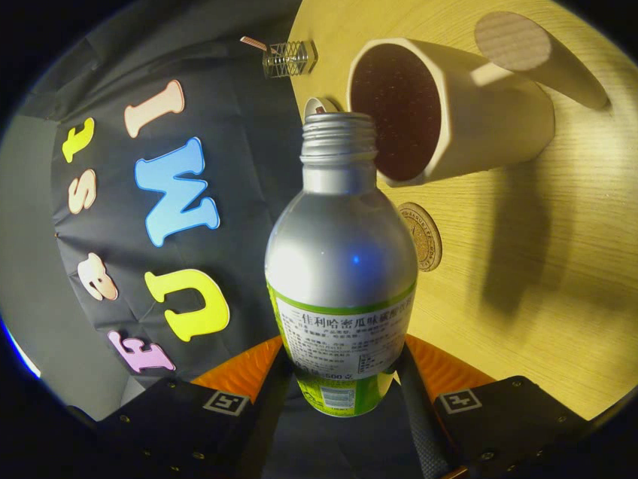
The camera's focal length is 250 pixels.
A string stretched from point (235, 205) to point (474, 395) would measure 754 mm.
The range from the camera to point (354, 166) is 80 mm.
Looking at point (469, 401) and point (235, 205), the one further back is point (235, 205).
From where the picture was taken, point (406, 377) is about 97 mm away.
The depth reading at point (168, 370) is 772 mm.
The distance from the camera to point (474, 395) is 58 mm.
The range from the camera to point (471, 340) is 250 mm.
